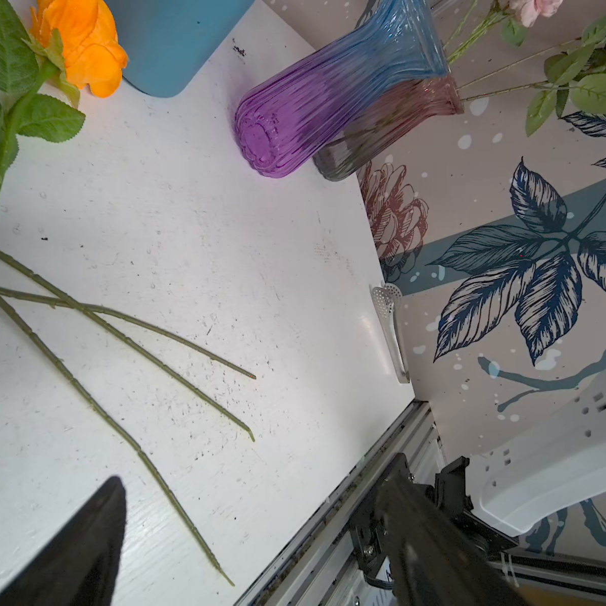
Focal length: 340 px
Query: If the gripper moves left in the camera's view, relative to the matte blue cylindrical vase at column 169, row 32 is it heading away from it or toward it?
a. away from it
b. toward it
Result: b
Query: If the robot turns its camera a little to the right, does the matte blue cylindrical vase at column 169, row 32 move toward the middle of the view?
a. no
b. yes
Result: a
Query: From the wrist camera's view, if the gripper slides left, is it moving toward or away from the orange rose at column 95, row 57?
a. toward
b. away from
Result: a
